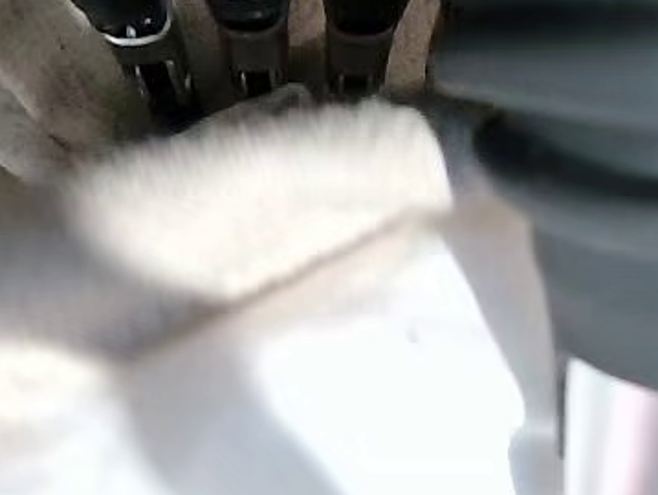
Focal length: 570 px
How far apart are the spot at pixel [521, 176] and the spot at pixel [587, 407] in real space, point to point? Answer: Looks like 1.2 inches.
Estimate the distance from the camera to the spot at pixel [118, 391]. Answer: 3.1 inches, roughly.
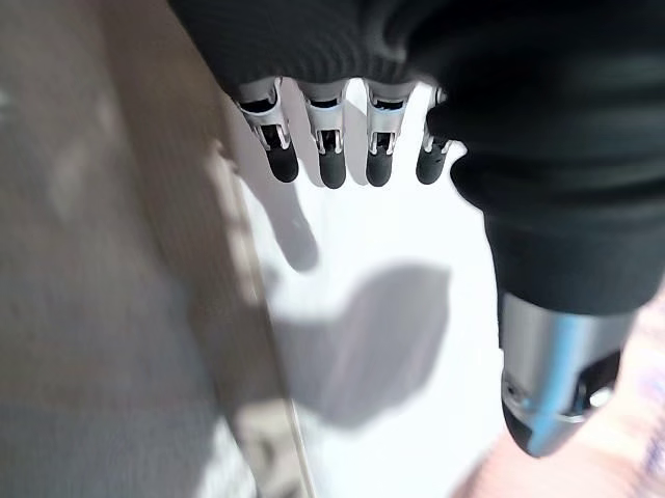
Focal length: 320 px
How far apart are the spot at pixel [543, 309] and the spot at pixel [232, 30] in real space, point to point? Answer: Looks like 3.3 inches.
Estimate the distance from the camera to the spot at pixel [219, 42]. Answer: 2.7 inches, roughly.
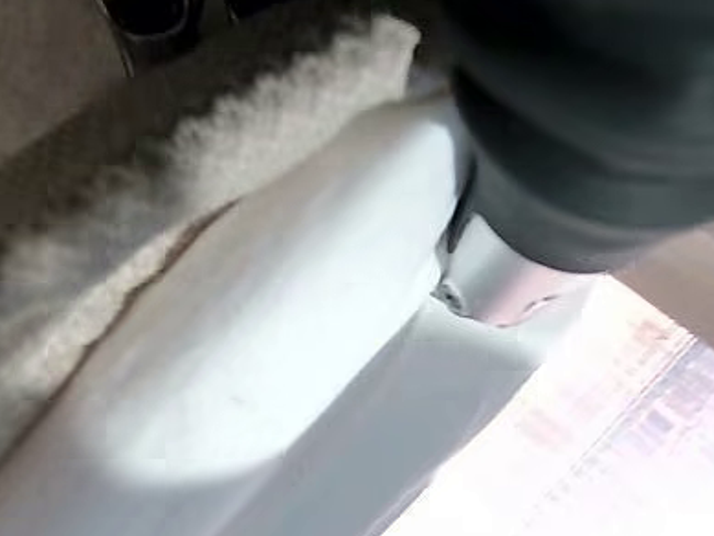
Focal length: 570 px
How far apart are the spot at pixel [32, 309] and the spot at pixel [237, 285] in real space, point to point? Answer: Looks like 0.9 inches.
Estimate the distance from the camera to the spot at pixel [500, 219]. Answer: 3.2 inches, roughly.
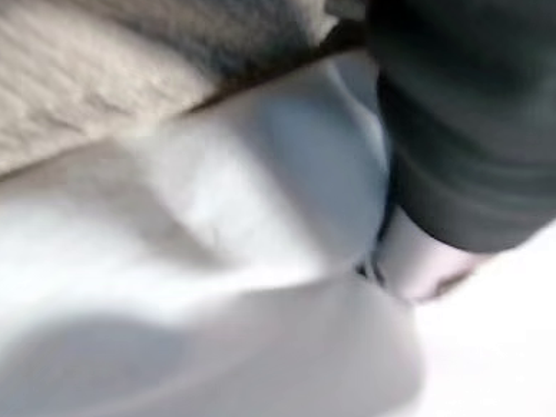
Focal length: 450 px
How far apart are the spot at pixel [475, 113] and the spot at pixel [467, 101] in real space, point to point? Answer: Looks like 0.1 inches.
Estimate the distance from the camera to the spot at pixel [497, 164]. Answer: 3.3 inches, roughly.
